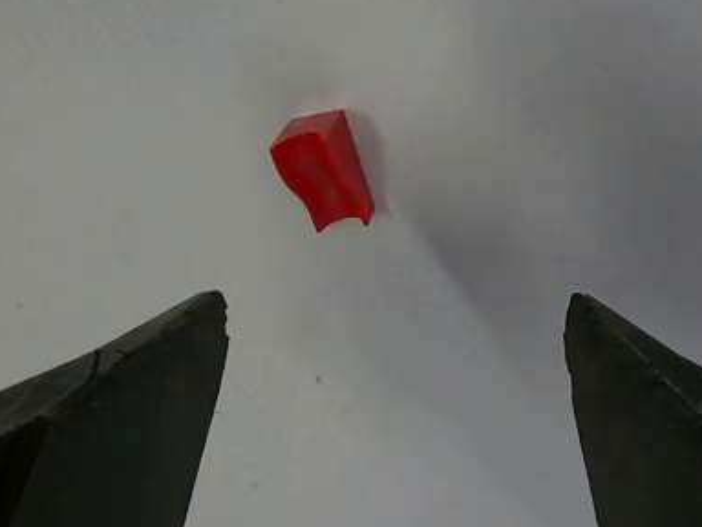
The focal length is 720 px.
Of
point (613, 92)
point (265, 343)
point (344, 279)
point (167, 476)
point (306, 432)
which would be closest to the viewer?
point (167, 476)

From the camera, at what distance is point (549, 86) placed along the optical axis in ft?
0.576

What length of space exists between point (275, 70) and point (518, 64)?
6.4 centimetres

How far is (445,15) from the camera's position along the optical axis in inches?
6.76

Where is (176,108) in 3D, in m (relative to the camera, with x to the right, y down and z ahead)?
(-0.049, -0.044, 0.204)

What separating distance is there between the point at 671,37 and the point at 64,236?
19.2 centimetres

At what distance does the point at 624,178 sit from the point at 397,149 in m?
0.062

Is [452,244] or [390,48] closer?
[390,48]

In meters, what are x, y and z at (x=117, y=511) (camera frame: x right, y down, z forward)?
(-0.031, 0.033, 0.101)

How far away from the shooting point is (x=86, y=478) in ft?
0.302

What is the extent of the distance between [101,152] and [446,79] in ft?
0.349

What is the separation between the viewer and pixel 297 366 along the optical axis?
252 millimetres

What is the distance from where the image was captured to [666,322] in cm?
20.8

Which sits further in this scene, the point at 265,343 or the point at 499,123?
the point at 265,343

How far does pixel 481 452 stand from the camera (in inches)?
10.10

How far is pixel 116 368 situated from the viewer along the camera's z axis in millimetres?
104

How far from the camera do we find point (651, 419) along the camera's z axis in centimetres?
9.2
